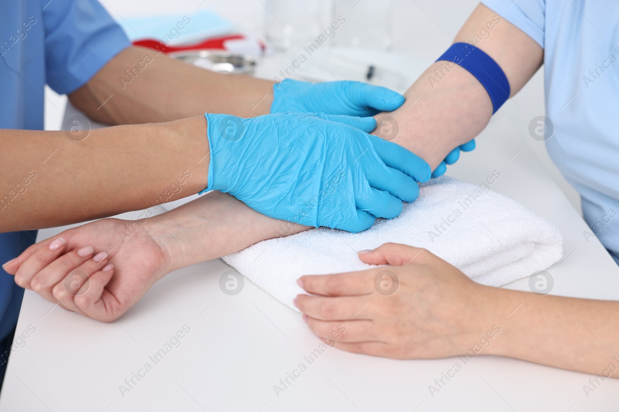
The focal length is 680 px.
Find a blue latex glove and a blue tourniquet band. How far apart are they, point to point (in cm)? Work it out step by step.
Blue latex glove: pixel (312, 168), depth ≈ 59.6 cm
Blue tourniquet band: pixel (481, 70), depth ≈ 68.1 cm
Offset across the image ≈ 19.8 cm
Depth offset = 68.1 - 59.6 = 8.5 cm
Total distance = √(offset across the image² + depth offset²) = √(19.8² + 8.5²) = 21.5 cm
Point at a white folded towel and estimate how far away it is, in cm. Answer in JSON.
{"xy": [421, 224], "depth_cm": 58.4}
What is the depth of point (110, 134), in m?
0.560
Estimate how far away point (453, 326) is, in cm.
49.9
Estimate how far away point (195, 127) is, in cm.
58.3
